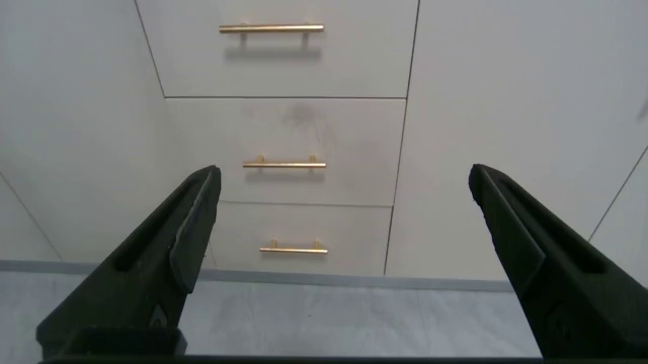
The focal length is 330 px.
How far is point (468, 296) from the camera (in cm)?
81.6
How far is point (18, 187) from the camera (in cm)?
71.9
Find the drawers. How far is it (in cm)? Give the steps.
Position in the image: (289, 131)
Edges: (191, 150), (396, 153)
Apparent size = sqrt((396 - 191)^2 + (153 - 150)^2) = 205 px
Physical size: about 38.2 cm
Distance from the camera = focal length * physical size / apparent size = 330 * 38.2 / 205 = 61.5 cm
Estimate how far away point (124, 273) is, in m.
0.078
